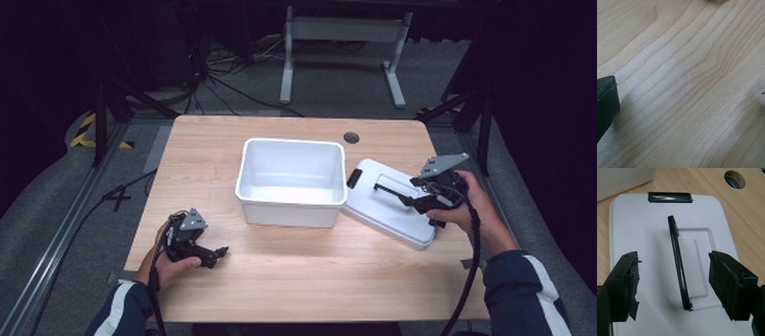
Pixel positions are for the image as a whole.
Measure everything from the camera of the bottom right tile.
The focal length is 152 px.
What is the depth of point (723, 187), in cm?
29.6
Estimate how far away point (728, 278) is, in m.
0.08
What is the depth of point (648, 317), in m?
0.17
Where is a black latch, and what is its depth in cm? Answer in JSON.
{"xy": [670, 197], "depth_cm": 22.2}
